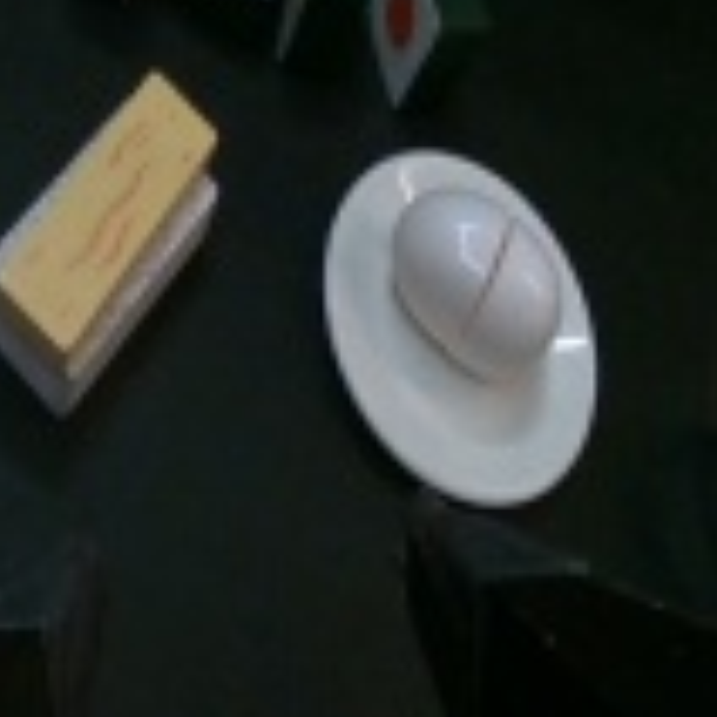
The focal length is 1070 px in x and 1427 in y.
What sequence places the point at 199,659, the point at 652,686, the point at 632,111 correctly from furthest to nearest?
the point at 632,111
the point at 199,659
the point at 652,686

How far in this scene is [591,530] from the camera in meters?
0.383

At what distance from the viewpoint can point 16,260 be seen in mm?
296

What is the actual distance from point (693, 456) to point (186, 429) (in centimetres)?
19.6

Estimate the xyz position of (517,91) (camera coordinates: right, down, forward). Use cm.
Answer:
(6.3, -8.0, 43.9)

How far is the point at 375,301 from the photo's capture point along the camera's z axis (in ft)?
1.212

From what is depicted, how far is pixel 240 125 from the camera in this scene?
1.247 feet

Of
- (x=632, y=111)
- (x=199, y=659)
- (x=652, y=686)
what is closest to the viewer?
(x=652, y=686)

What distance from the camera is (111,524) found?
0.315 m

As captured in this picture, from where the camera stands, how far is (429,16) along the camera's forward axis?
0.387 m

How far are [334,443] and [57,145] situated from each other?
0.391ft

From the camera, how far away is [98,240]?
30.7 cm

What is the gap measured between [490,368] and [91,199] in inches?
5.54

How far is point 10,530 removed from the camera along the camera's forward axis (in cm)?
30.1

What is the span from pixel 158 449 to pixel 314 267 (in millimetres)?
79

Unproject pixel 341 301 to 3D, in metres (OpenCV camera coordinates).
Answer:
(-0.006, -0.014, 0.364)

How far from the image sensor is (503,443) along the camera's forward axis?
372mm

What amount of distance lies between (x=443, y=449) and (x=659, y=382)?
0.103m

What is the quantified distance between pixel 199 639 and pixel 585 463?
0.503 ft

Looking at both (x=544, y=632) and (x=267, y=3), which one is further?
(x=267, y=3)

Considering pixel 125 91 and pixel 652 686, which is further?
pixel 125 91

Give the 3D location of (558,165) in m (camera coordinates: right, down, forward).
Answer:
(0.078, -0.057, 0.434)
